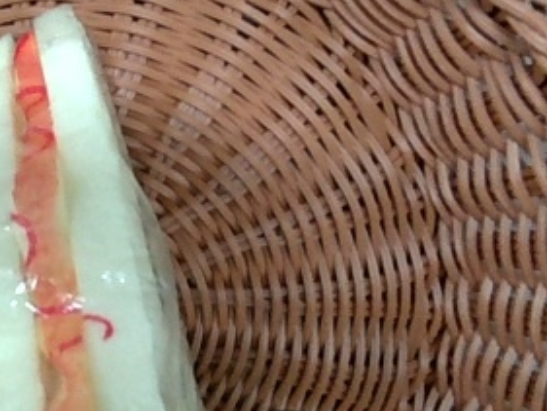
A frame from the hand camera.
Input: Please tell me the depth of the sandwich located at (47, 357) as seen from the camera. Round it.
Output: Somewhere near 14 centimeters.
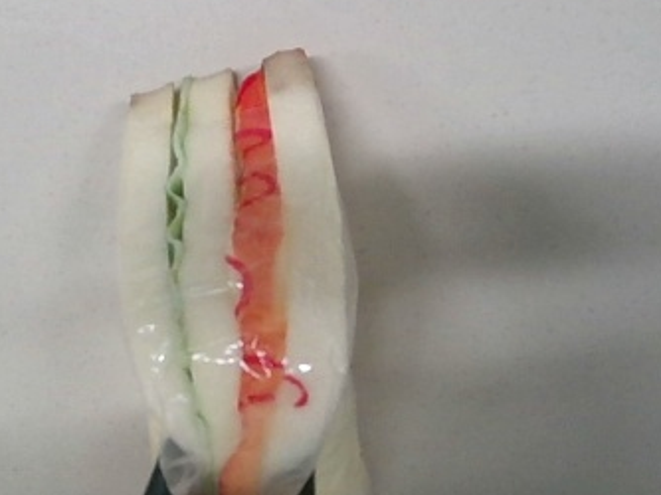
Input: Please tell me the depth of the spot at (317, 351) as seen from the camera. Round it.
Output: Somewhere near 15 centimeters.
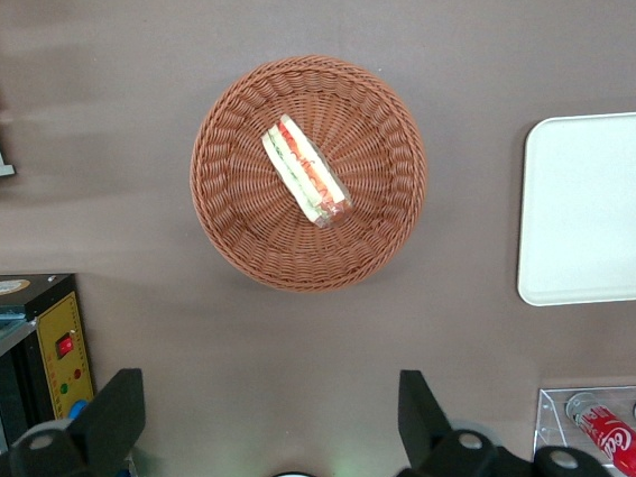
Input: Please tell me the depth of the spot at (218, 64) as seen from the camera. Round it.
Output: Somewhere near 56 centimeters.
